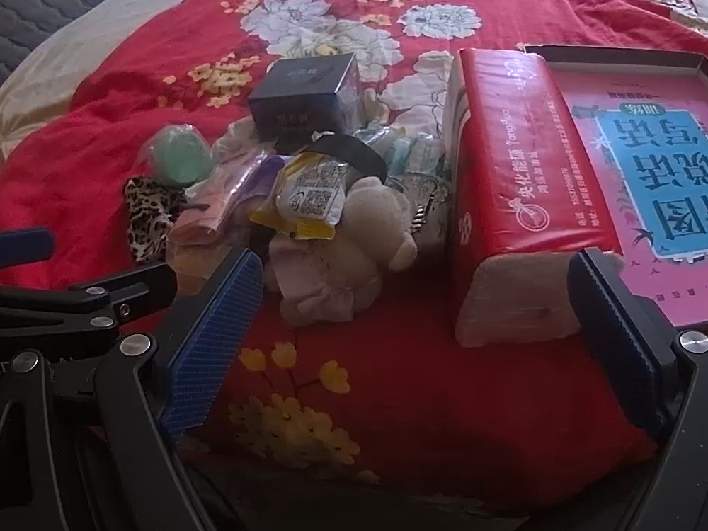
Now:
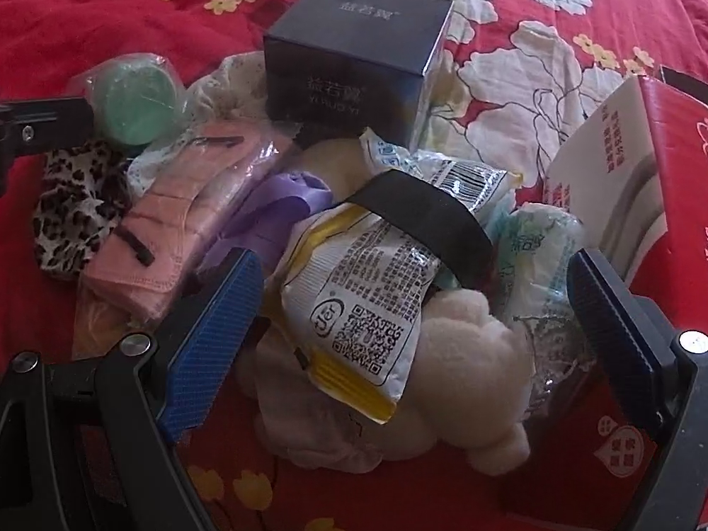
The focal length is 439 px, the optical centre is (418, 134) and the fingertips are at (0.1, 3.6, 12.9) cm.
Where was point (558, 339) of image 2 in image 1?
[428, 188]
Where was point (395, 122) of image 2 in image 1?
[331, 125]
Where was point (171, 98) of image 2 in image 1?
[202, 150]
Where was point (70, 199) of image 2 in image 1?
[150, 217]
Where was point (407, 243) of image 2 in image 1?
[331, 159]
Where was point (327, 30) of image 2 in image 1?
[281, 87]
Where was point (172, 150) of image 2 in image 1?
[208, 176]
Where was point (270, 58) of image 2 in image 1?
[255, 116]
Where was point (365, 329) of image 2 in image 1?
[314, 198]
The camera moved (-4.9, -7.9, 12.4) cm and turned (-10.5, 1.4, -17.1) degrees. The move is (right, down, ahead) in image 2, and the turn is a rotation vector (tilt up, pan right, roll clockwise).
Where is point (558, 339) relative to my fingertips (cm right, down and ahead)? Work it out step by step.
In image 1: (428, 188)
Lens distortion: too large to triangulate
Estimated depth ≈ 12.3 cm
Right of the camera ≈ 4.4 cm
Down from the camera ≈ 6.5 cm
From the fingertips = (right, down, depth) − fingertips = (4.4, 6.5, 12.3) − (0.1, 3.6, 12.9) = (4.3, 2.9, -0.6) cm
Between the fingers? no
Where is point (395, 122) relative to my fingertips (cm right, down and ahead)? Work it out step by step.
In image 1: (331, 125)
Lens distortion: small
Corrected for the turn = (331, 125) rotated by (10.5, -1.4, 17.1) degrees = (336, 16)
Disparity in y = 16 − 122 = -106 px
Pixels from centre = 16 − 134 = -118 px
Depth = (focal length × move down − pixels from centre × move ahead) / disparity = (439 × (-7.9) − (-118) × 12.4) / (-106) = (-3468.1 − (-1463.2)) / (-106) = -2004.9 / (-106) = 18.9 cm
Right of the camera = (x − centre x) × depth / focal length = (395 − 418) × 18.9 / 439 = -1.0 cm
Down from the camera = (y − centre y) × depth / focal length = (122 − 134) × 18.9 / 439 = -0.5 cm
From the fingertips = (right, down, depth) − fingertips = (-1.0, -0.5, 18.9) − (0.1, 3.6, 12.9) = (-1.1, -4.1, 6.0) cm
Between the fingers? no
